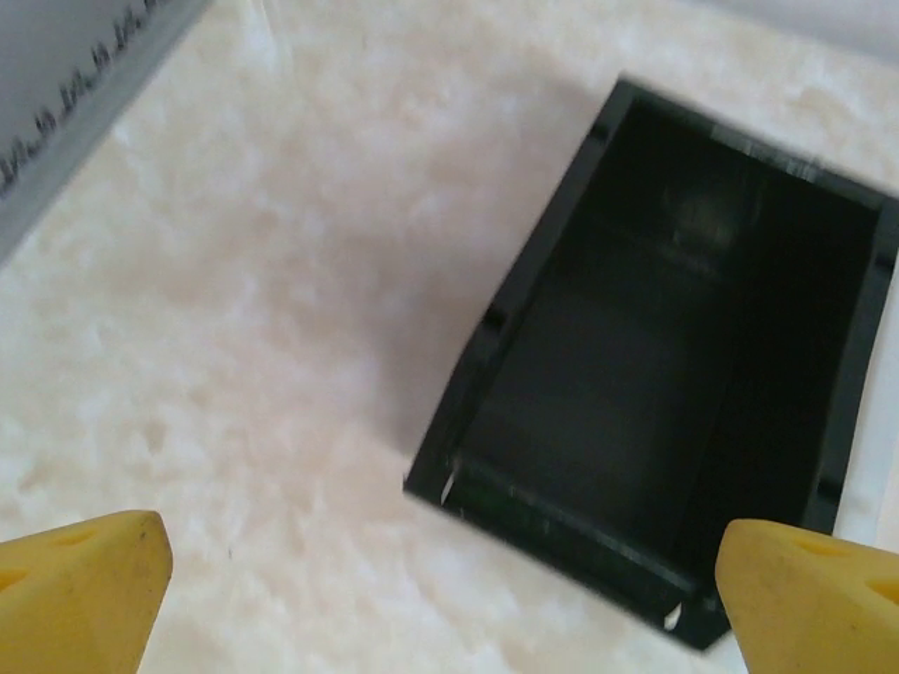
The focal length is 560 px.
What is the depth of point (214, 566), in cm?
21.9
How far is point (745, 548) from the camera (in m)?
0.09
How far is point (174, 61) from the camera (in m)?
0.31
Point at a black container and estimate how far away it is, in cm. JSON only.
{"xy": [656, 382], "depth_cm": 25.6}
